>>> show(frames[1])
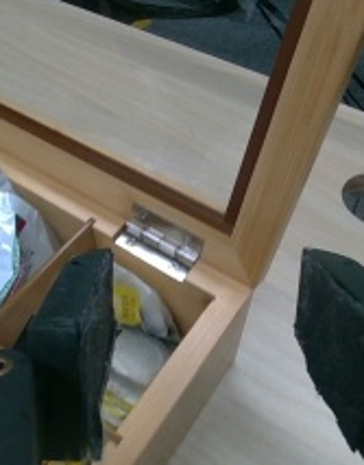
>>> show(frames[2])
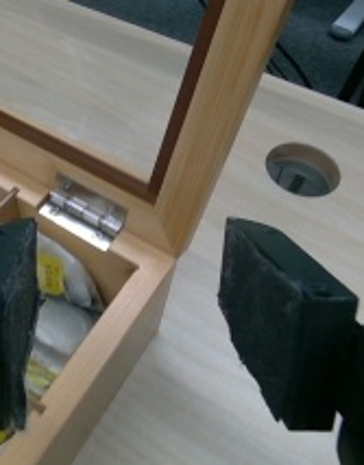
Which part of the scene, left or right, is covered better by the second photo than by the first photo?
right

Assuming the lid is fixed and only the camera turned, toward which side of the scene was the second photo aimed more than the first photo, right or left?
right

